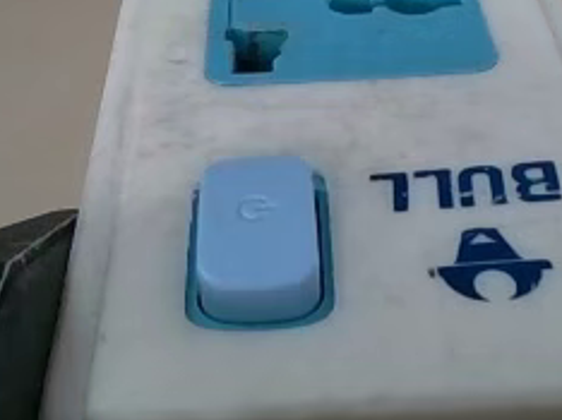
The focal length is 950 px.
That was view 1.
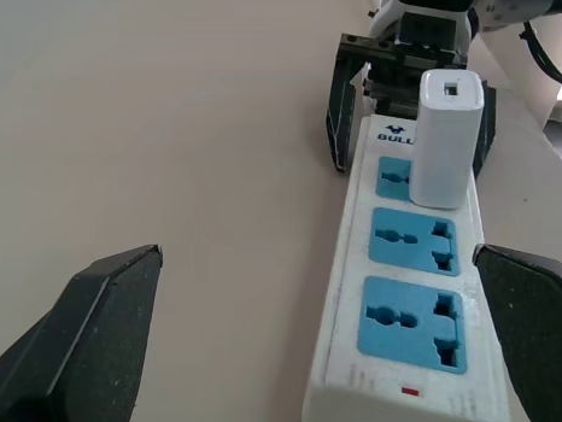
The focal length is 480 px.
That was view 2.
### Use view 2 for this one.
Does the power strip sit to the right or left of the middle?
right

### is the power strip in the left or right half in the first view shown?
right

